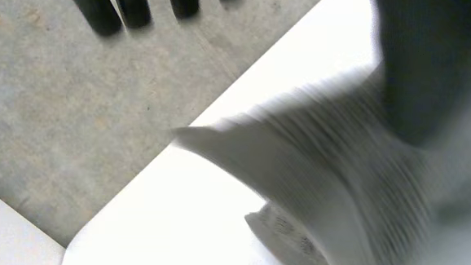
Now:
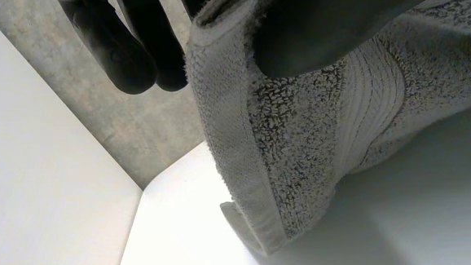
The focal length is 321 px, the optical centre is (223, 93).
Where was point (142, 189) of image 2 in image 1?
[64, 247]
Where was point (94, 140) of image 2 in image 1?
[8, 207]
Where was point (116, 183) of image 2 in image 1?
[35, 247]
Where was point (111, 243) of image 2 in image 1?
out of view
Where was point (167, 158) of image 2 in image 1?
[88, 211]
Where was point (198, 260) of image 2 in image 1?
out of view
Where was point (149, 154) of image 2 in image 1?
[69, 210]
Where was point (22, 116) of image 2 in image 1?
out of view
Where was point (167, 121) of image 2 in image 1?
[84, 175]
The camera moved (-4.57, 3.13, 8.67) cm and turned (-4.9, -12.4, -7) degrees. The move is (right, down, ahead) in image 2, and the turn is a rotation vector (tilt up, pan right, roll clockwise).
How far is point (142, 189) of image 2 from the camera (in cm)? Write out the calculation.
Same point in image 1: (64, 247)
Lens distortion: small
Without the rotation = (64, 247) rotated by (4.9, 12.4, 7) degrees = (133, 190)
Disparity in x = 133 - 142 = -9 px, too small to triangulate
Depth by eye: about 74.6 cm
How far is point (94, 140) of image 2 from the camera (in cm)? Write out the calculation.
Same point in image 1: (8, 207)
Lens distortion: small
Without the rotation = (8, 207) rotated by (4.9, 12.4, 7) degrees = (92, 147)
Disparity in y = 147 - 140 = 7 px, too small to triangulate
Depth by eye: about 68.6 cm
